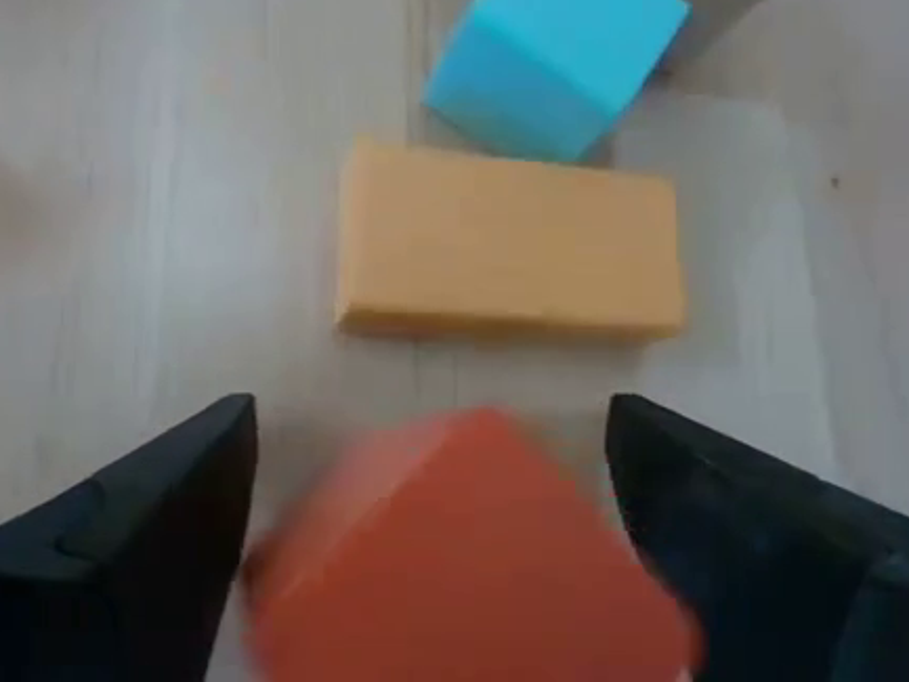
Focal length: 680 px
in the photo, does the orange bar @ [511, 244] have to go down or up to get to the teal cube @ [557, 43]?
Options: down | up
up
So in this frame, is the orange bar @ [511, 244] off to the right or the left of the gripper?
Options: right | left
right
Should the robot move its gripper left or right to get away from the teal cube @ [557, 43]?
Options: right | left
left
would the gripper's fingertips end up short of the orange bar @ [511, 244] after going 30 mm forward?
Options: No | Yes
No
